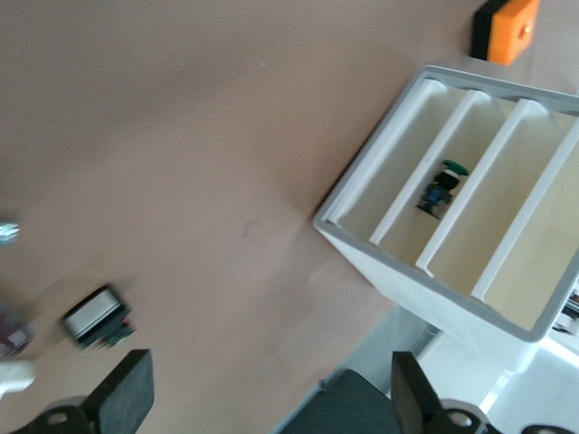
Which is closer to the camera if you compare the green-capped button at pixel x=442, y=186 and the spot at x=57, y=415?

The spot at x=57, y=415 is closer to the camera.

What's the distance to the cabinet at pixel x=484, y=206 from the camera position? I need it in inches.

I'd estimate 20 inches.

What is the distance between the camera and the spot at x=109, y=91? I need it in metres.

0.30 metres.

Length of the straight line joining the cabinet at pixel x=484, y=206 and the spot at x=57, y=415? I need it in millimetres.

Around 499 millimetres.

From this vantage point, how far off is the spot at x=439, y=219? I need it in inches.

Roughly 22 inches.

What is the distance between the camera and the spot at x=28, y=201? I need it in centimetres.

The depth is 29 centimetres.

